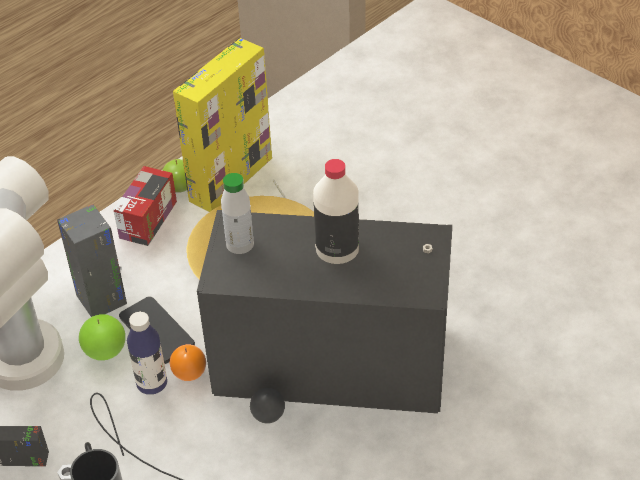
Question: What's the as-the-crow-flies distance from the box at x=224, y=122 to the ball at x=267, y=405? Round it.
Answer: 0.6 meters

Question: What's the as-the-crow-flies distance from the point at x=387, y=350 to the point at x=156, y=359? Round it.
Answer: 0.4 meters

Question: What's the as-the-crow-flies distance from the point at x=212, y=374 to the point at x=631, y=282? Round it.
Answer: 0.8 meters

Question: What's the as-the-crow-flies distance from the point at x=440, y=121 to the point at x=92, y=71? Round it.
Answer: 1.8 meters

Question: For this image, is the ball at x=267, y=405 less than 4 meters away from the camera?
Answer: yes

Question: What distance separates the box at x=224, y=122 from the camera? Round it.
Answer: 2.3 meters

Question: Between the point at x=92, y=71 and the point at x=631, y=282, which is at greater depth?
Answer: the point at x=92, y=71

